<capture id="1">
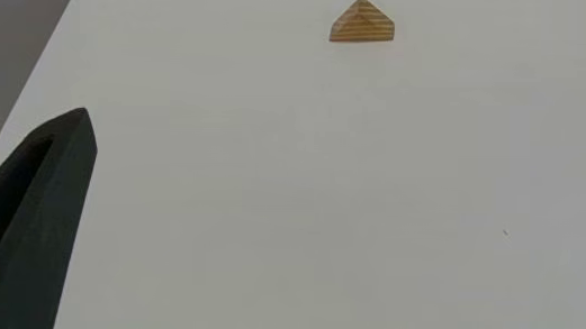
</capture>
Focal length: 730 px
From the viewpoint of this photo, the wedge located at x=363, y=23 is 0.540 m away.
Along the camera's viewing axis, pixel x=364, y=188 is 0.423 m out.
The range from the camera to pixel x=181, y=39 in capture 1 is 0.570 m.
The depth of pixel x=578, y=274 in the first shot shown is 0.358 m.
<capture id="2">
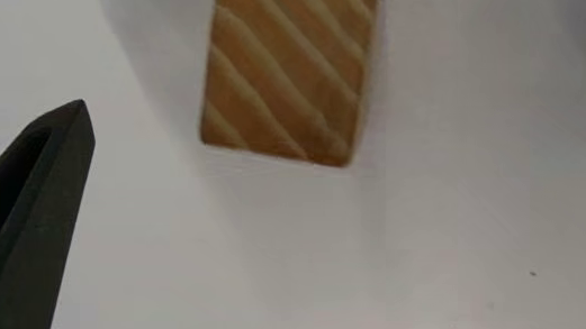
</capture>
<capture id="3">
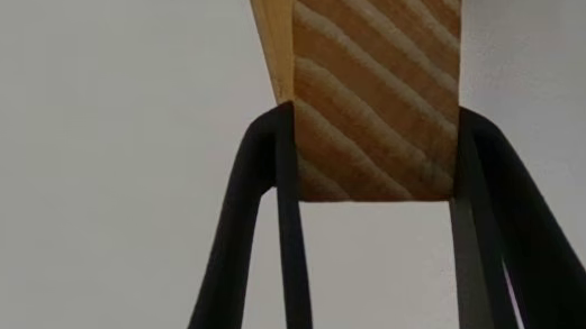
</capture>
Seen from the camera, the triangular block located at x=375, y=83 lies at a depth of 0.107 m.
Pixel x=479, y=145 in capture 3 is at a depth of 0.111 m.
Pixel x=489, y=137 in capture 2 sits 0.145 m from the camera.
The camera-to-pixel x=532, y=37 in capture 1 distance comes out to 0.515 m.
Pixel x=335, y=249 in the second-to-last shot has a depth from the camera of 0.202 m.
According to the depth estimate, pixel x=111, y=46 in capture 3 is 0.228 m from the camera.
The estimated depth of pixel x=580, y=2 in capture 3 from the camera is 0.160 m.
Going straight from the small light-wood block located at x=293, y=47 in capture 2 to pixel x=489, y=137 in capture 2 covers 0.051 m.
